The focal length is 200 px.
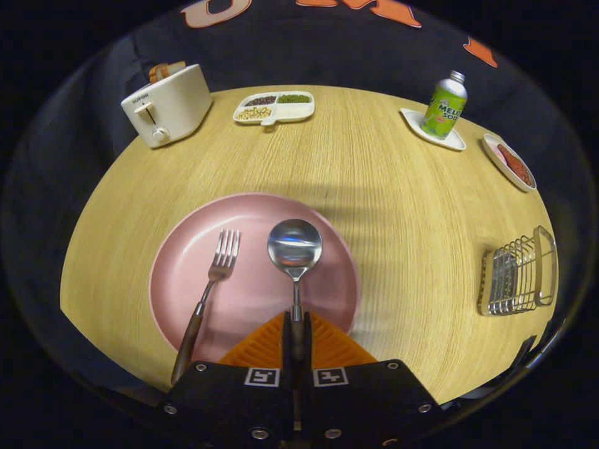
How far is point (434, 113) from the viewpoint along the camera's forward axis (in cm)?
27.1

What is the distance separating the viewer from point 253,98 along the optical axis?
1.300ft

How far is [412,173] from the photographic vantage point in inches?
10.64

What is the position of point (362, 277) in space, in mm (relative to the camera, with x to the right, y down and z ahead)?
(67, 64, 201)

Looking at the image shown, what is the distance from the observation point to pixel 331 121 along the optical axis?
34.3 centimetres

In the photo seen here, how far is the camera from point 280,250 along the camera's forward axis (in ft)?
0.53

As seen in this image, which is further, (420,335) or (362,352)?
(420,335)

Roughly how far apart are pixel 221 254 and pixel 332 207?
5.63 inches

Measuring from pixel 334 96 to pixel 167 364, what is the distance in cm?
67.5

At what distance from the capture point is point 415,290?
0.19 m

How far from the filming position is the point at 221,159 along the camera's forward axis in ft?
0.98

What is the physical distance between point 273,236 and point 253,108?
1.176ft

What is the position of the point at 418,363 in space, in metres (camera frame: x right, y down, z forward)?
(0.135, 0.175, 0.144)

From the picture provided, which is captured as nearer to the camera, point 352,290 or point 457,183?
point 352,290

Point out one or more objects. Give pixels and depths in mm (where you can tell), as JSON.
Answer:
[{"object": "green soda bottle", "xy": [444, 105]}, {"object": "pink plate", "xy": [186, 274], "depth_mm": 196}, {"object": "fork", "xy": [211, 280], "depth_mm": 188}, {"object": "wire cutlery holder", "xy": [517, 274]}, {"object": "cream toaster", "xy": [168, 105], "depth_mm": 245}, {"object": "spoon", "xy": [294, 246], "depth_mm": 162}]

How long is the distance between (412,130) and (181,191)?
17.62 inches

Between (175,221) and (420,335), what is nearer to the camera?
(420,335)

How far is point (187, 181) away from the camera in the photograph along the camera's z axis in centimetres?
28.0
